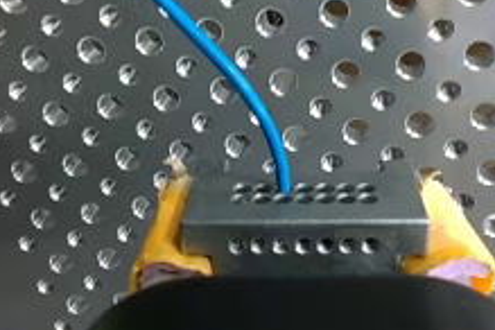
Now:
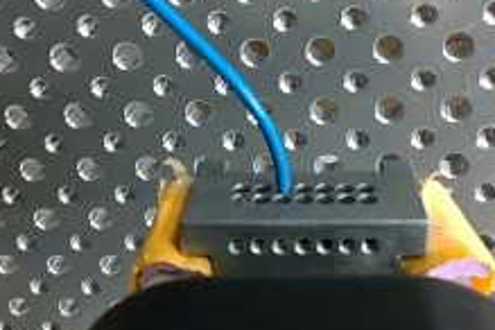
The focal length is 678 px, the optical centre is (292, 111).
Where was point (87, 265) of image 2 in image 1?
out of view
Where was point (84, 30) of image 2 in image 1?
[314, 110]
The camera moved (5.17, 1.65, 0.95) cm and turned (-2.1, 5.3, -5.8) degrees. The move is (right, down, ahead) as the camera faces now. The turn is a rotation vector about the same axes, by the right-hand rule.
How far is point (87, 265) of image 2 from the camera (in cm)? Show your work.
Same point in image 1: out of view, so can't triangulate
Depth ~ 25.0 cm
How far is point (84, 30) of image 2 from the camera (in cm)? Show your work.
Same point in image 1: (314, 110)
Lens distortion: small
With the camera's turn undone = (314, 110) rotated by (2.1, -5.3, 5.8) degrees = (253, 84)
Disparity in x = 253 - 84 = 169 px
Pixels from centre = 253 - 292 = -39 px
Depth = (focal length * move right - pixels from centre * move ahead) / disparity = (678 * 5.17 - (-39) * 0.95) / 169 = (3505.26 - (-37.05)) / 169 = 3542.31 / 169 = 21.0 cm
